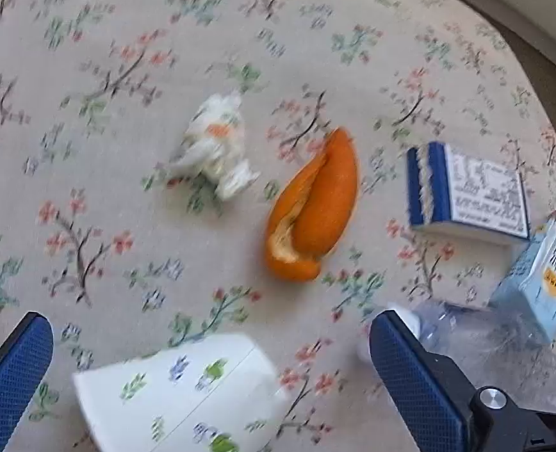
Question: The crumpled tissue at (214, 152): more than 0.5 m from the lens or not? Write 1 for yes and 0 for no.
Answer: 0

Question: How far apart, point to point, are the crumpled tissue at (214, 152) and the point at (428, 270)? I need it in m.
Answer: 0.151 m

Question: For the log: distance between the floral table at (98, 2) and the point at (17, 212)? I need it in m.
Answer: 0.164 m

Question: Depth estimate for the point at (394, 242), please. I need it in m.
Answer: 0.238 m

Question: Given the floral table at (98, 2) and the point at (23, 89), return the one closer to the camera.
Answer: The point at (23, 89)

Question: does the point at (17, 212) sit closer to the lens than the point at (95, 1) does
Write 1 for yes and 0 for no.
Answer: 1

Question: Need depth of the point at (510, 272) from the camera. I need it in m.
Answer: 0.251 m

